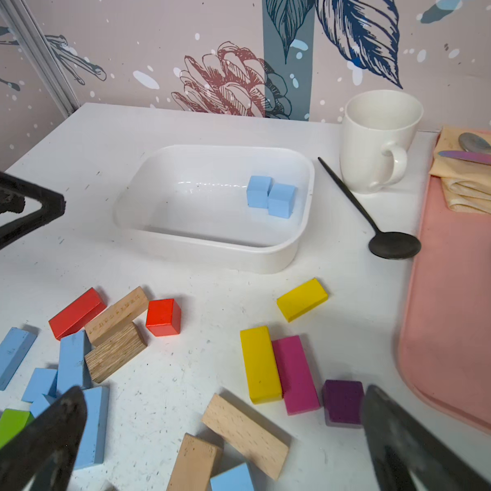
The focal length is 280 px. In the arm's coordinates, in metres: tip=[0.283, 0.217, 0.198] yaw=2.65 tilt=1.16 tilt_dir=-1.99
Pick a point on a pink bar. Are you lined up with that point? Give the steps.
Pink bar: at (301, 397)
Spot straight below the gripper: (255, 451)
Gap right in the image ≈ 0.042 m
Gap up in the image ≈ 0.036 m
Image right, in the arm's axes = (cos(yaw), sin(yaw)) = (cos(2.65), sin(2.65)) = (-0.882, 0.472)
Image up, in the arm's axes = (-sin(yaw), cos(yaw)) = (-0.472, -0.882)
Move = gap right * image right + gap up * image up = 0.042 * (-0.882, 0.472) + 0.036 * (-0.472, -0.882) = (-0.054, -0.012) m
New position = tip + move = (0.283, 0.217) + (-0.054, -0.012) = (0.229, 0.205) m
Distance to move = sqrt((-0.054)^2 + (-0.012)^2) = 0.055 m
Lined up (within 0.02 m)? 0.055 >= 0.02, so no
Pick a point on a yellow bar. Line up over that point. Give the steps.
Yellow bar: at (255, 338)
Spot straight below the gripper: (255, 451)
Gap right in the image ≈ 0.006 m
Gap up in the image ≈ 0.082 m
Image right, in the arm's axes = (cos(yaw), sin(yaw)) = (cos(2.65), sin(2.65)) = (-0.882, 0.472)
Image up, in the arm's axes = (-sin(yaw), cos(yaw)) = (-0.472, -0.882)
Move = gap right * image right + gap up * image up = 0.006 * (-0.882, 0.472) + 0.082 * (-0.472, -0.882) = (-0.044, -0.069) m
New position = tip + move = (0.283, 0.217) + (-0.044, -0.069) = (0.239, 0.148) m
Distance to move = sqrt((-0.044)^2 + (-0.069)^2) = 0.082 m
Lined up before moving (within 0.02 m)? 0.082 >= 0.02, so no
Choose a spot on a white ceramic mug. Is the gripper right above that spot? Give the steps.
White ceramic mug: at (383, 115)
Spot straight below the gripper: (255, 451)
Gap right in the image ≈ 0.186 m
Gap up in the image ≈ 0.321 m
Image right, in the arm's axes = (cos(yaw), sin(yaw)) = (cos(2.65), sin(2.65)) = (-0.882, 0.472)
Image up, in the arm's axes = (-sin(yaw), cos(yaw)) = (-0.472, -0.882)
Move = gap right * image right + gap up * image up = 0.186 * (-0.882, 0.472) + 0.321 * (-0.472, -0.882) = (-0.316, -0.195) m
New position = tip + move = (0.283, 0.217) + (-0.316, -0.195) = (-0.033, 0.022) m
Distance to move = sqrt((-0.316)^2 + (-0.195)^2) = 0.371 m
Lined up (within 0.02 m)? 0.371 >= 0.02, so no
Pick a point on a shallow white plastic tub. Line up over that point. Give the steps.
Shallow white plastic tub: at (183, 215)
Spot straight below the gripper: (255, 451)
Gap right in the image ≈ -0.091 m
Gap up in the image ≈ 0.272 m
Image right, in the arm's axes = (cos(yaw), sin(yaw)) = (cos(2.65), sin(2.65)) = (-0.882, 0.472)
Image up, in the arm's axes = (-sin(yaw), cos(yaw)) = (-0.472, -0.882)
Move = gap right * image right + gap up * image up = -0.091 * (-0.882, 0.472) + 0.272 * (-0.472, -0.882) = (-0.048, -0.283) m
New position = tip + move = (0.283, 0.217) + (-0.048, -0.283) = (0.235, -0.066) m
Distance to move = sqrt((-0.048)^2 + (-0.283)^2) = 0.287 m
Lined up before moving (within 0.02 m)? 0.287 >= 0.02, so no
